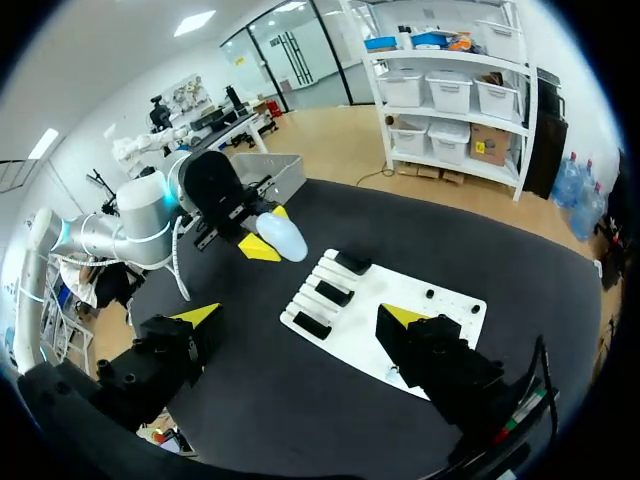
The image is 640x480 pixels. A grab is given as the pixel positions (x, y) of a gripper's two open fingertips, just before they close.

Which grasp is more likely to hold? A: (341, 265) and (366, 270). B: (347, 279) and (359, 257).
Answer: B

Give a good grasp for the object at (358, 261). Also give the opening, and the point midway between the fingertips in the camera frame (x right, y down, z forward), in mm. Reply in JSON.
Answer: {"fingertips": [[344, 284], [358, 251]], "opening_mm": 66, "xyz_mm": [73, 56, 339]}

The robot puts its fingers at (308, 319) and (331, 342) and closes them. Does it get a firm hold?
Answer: No

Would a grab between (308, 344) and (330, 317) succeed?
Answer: Yes

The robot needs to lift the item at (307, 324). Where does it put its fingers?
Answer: [[306, 339], [321, 316]]

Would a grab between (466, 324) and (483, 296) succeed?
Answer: Yes

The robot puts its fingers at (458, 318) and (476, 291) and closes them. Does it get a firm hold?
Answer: No

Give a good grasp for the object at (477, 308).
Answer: [[469, 318], [480, 301]]

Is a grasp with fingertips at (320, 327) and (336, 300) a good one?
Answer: No

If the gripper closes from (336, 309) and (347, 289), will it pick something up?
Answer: Yes

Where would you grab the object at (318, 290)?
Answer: [[329, 308], [343, 286]]

